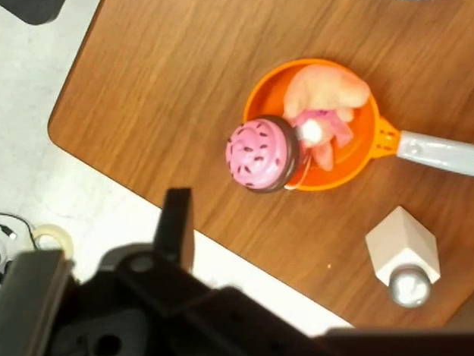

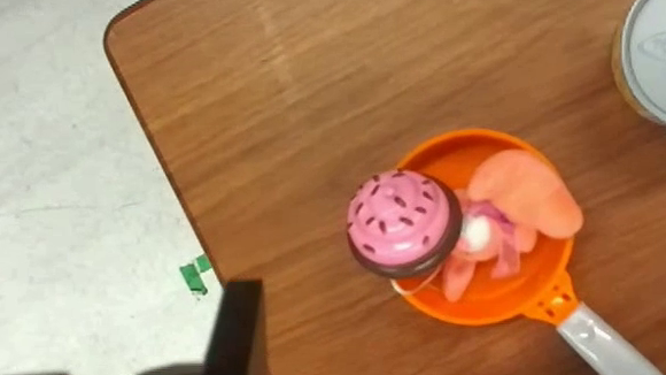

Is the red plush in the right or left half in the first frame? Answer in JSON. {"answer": "right"}
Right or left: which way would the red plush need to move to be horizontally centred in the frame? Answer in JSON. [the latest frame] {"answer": "left"}
